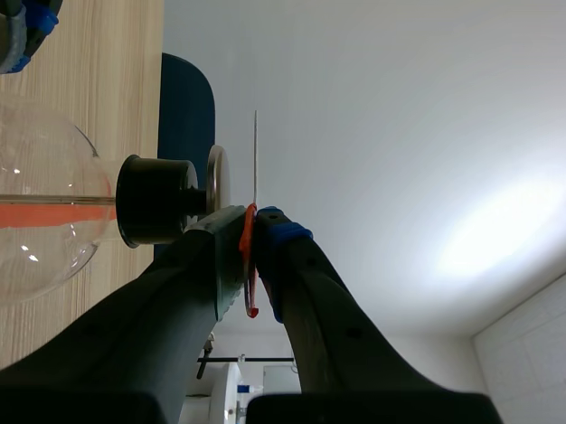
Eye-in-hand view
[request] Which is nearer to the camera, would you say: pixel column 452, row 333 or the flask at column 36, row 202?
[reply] The flask at column 36, row 202.
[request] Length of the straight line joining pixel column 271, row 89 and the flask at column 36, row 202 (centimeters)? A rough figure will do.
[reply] About 95cm.
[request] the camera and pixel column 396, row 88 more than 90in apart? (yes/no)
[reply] No.
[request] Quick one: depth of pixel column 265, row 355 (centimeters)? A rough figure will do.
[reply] About 246cm.
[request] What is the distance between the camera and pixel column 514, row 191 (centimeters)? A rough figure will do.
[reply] About 132cm.
